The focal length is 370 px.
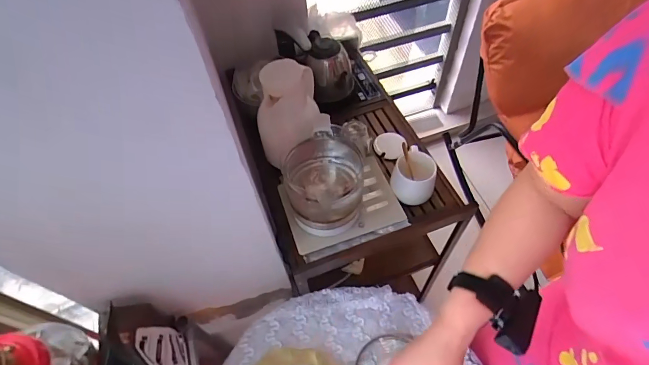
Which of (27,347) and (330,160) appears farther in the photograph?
(330,160)

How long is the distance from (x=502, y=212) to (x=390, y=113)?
643 mm

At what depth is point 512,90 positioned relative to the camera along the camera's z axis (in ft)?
3.292

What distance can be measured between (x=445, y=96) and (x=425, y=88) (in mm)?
100

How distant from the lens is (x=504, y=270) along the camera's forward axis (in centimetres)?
40.8

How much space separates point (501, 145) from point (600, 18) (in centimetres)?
64.3

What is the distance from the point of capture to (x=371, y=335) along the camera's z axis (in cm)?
75.0

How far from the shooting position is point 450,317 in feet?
1.315

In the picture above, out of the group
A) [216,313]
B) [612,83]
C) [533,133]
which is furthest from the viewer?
[216,313]

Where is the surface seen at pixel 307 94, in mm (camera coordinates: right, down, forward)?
(-37, -187, 781)

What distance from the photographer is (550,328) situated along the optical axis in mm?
522

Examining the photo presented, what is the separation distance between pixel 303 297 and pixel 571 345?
48.8 centimetres

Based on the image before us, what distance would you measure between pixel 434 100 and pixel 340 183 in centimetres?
121.3

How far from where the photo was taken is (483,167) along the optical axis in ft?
5.232

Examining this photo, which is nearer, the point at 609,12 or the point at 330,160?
the point at 330,160

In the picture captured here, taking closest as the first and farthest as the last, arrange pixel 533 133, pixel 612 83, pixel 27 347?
1. pixel 612 83
2. pixel 533 133
3. pixel 27 347

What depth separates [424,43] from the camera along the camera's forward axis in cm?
151.3

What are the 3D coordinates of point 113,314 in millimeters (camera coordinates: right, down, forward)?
(-361, 226, 633)

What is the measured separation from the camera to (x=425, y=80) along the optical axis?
169.0cm

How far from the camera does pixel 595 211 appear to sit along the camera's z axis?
1.015ft

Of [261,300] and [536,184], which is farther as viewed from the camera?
[261,300]

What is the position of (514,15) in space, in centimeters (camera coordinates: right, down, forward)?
(48.8, -42.9, 95.0)

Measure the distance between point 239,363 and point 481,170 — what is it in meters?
1.281
